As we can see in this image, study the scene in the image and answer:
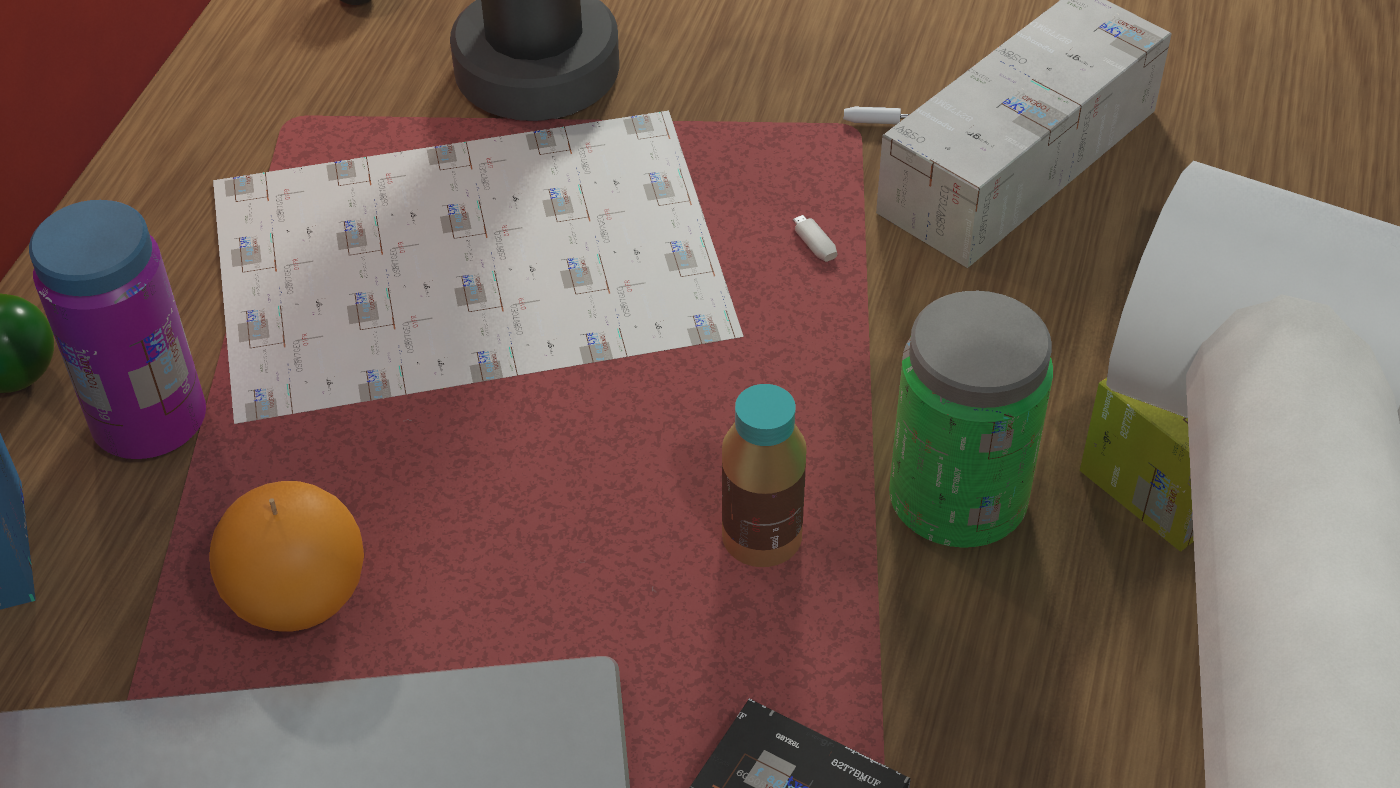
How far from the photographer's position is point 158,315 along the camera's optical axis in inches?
39.72

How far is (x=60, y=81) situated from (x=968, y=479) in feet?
2.826

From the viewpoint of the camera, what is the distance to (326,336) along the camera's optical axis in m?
1.136

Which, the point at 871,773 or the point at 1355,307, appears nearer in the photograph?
the point at 1355,307

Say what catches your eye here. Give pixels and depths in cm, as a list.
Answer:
- jar [970, 418]: 94.9 cm

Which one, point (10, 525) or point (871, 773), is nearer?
point (871, 773)

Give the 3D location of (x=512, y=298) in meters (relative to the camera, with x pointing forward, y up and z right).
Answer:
(1.156, 0.057, -0.112)

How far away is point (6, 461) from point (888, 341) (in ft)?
1.632

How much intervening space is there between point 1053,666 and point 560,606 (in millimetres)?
256

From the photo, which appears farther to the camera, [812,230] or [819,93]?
[819,93]

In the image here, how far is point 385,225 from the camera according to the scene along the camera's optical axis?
1199 millimetres

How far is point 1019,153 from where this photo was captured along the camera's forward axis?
114.4 cm

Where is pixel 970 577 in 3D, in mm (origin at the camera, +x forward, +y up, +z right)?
(1019, -97, 143)

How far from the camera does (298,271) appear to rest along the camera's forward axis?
1173 millimetres

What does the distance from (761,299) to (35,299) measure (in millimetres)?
438

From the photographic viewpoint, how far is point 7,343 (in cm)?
107.4

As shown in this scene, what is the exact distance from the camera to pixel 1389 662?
1.789 ft

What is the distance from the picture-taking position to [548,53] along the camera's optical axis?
1.250m
